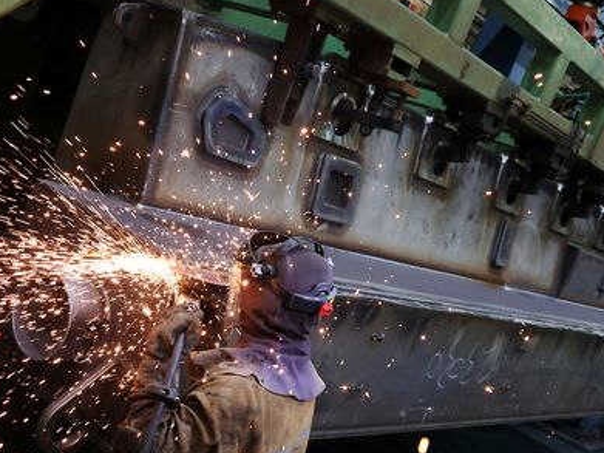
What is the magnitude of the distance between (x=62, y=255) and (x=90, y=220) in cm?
17

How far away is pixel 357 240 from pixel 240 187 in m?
0.82

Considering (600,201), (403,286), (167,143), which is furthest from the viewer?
(600,201)

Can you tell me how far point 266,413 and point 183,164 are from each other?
1.10 metres

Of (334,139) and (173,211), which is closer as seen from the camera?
(173,211)

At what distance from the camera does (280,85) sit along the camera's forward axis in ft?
9.59

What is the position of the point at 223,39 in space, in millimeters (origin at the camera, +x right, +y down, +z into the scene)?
(-283, -659, 2784)

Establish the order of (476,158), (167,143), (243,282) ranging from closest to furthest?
(243,282), (167,143), (476,158)

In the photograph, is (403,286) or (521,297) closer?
(403,286)

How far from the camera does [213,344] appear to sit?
2.18 metres

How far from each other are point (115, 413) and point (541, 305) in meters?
2.99

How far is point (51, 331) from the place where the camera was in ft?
7.22

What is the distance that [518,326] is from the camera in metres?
3.56

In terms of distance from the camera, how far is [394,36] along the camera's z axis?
287 cm

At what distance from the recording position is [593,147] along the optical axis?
4.58 m

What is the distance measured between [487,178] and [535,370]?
1070 mm

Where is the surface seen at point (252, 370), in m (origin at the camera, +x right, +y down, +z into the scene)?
(-0.13, 0.37, 1.96)

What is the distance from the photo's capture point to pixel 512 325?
3504mm

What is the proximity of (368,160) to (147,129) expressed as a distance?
48.1 inches

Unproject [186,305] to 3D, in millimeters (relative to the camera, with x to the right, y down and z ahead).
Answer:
(-313, 212, 2068)

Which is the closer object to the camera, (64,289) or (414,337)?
(64,289)

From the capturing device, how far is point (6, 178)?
3.14 meters

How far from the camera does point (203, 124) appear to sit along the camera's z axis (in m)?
2.76
